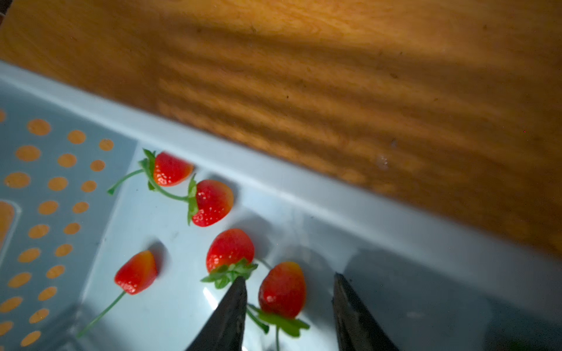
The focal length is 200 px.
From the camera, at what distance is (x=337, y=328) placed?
0.06 m

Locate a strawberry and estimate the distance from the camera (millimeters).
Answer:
(283, 291), 91 millimeters

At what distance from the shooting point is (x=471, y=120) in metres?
0.09

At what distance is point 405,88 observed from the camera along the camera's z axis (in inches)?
4.11

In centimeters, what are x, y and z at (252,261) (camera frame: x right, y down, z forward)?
(-1.6, 4.5, 10.8)

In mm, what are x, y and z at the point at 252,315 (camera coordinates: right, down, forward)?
(-16, 70, 104)

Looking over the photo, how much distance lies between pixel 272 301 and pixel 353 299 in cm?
3.6

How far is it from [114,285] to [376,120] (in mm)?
205

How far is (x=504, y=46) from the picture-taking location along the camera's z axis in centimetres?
9.4

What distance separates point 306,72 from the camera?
12.3 cm

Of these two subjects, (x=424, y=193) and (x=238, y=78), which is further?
(x=238, y=78)

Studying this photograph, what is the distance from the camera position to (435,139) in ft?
0.32

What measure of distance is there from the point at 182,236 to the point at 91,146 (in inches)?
3.24

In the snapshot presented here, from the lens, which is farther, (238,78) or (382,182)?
(238,78)

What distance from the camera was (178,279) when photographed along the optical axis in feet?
0.42

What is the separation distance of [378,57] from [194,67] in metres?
0.13

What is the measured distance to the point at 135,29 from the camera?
179 mm

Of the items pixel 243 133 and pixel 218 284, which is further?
pixel 243 133
